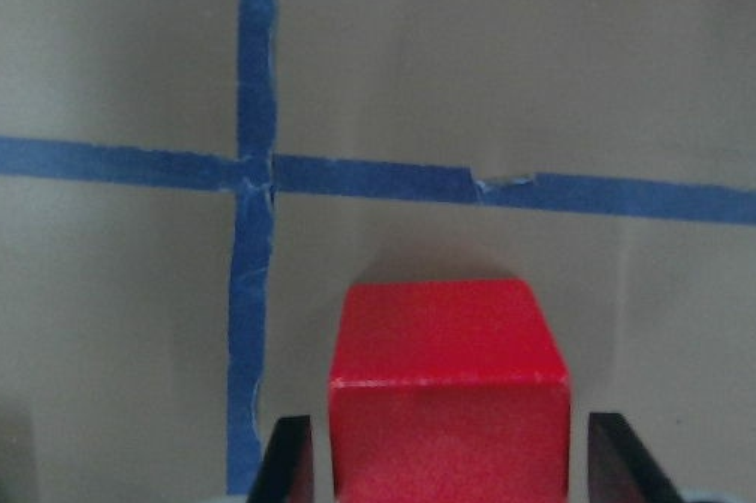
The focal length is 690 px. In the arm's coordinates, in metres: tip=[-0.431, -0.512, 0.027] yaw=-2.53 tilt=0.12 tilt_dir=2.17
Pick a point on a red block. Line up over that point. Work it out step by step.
Red block: pixel (451, 377)
Going straight down, the gripper lands at: (447, 449)
Offset right in the picture ≈ 0.000 m
Offset up in the picture ≈ 0.027 m
Picture right, in the arm's axes = (cos(yaw), sin(yaw)) = (cos(-2.53), sin(-2.53)) = (-0.819, -0.574)
Picture up, in the arm's axes = (-sin(yaw), cos(yaw)) = (0.574, -0.819)
Move = offset right · picture right + offset up · picture up = 0.000 · (-0.819, -0.574) + 0.027 · (0.574, -0.819) = (0.015, -0.022) m
Target = tip + move = (-0.431, -0.512) + (0.015, -0.022) = (-0.416, -0.534) m
Distance to move = √(0.015² + (-0.022)²) = 0.027 m
Lined up before the move (within 0.02 m)? 0.027 ≥ 0.02, so no
